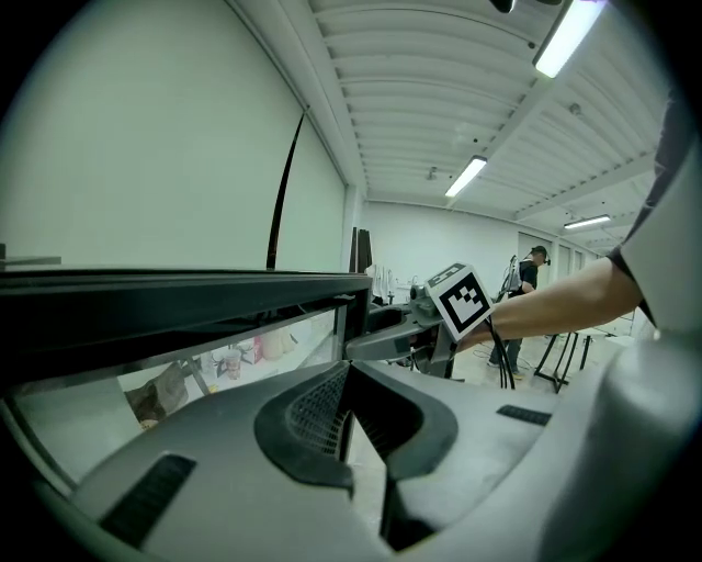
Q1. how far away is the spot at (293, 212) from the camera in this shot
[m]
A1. 1.44 metres

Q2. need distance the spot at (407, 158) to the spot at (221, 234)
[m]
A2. 2.79 metres

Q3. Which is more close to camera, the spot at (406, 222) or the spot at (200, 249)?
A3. the spot at (200, 249)

